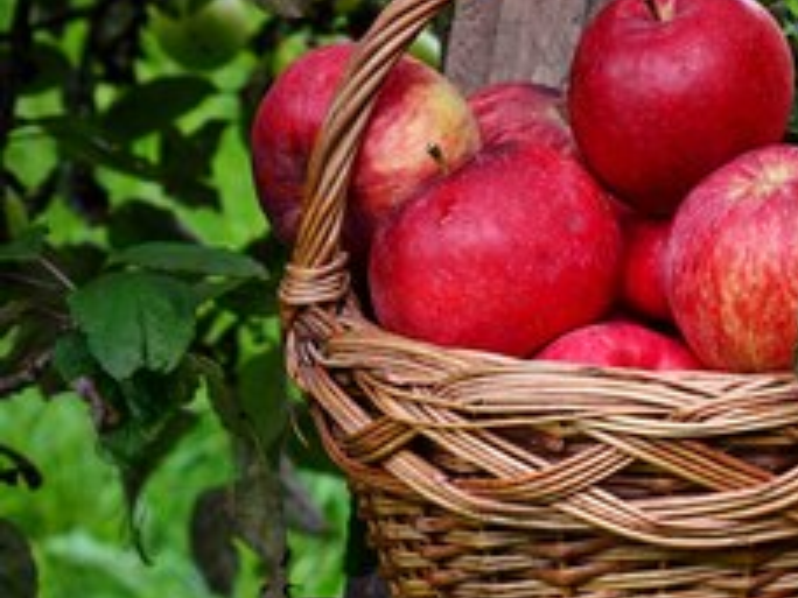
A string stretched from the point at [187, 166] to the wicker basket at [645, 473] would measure 0.691 metres.
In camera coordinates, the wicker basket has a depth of 1.147 metres.
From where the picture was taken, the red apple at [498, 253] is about 1.198 metres away.
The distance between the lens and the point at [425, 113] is 1.263 metres.
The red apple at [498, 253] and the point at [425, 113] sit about 0.083 metres from each other.
